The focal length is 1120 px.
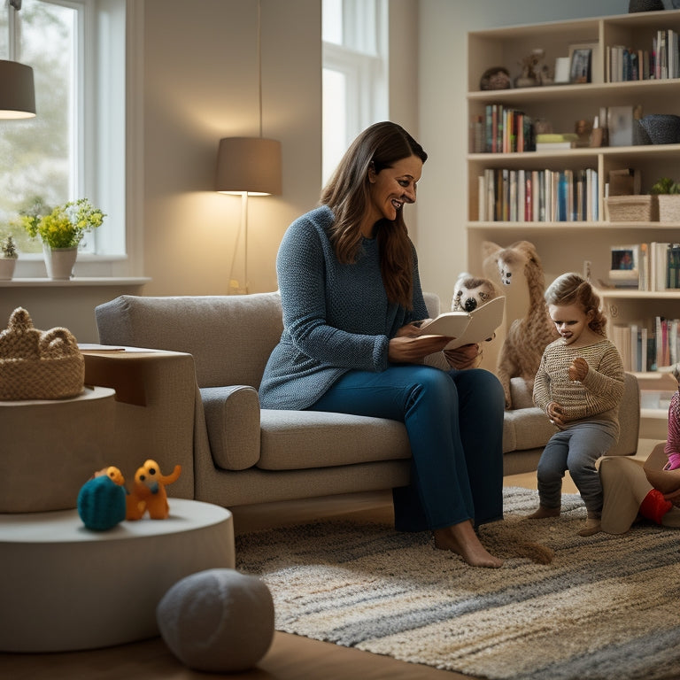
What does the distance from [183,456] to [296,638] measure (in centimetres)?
64

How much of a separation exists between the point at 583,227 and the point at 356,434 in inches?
115

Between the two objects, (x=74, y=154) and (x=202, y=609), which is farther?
(x=74, y=154)

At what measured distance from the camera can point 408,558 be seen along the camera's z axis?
2846 millimetres

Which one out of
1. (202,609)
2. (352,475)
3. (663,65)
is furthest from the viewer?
(663,65)

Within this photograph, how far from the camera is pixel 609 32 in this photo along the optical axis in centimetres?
536

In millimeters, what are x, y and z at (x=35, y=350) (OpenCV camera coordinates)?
(-650, 22, 2398)

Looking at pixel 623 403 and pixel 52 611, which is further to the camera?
pixel 623 403

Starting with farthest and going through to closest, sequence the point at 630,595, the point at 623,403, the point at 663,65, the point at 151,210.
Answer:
the point at 663,65 > the point at 151,210 > the point at 623,403 > the point at 630,595

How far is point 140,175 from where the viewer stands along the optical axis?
4.36 meters

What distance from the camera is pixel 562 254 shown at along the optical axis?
19.0 feet

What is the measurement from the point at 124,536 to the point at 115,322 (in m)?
1.12

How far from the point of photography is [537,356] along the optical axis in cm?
431

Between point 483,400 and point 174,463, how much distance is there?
0.86 metres

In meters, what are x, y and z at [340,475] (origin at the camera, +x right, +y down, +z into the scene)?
(0.00, 0.35, 2.95)

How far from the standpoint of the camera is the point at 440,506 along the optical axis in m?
2.79

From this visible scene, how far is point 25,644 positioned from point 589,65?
4.28 metres

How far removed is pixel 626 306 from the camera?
5.43 m

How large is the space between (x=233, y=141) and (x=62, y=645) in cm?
287

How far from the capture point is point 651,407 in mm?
5230

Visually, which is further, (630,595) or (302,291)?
(302,291)

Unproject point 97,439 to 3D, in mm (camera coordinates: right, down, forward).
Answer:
(-520, 214, 2410)

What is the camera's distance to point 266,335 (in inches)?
134
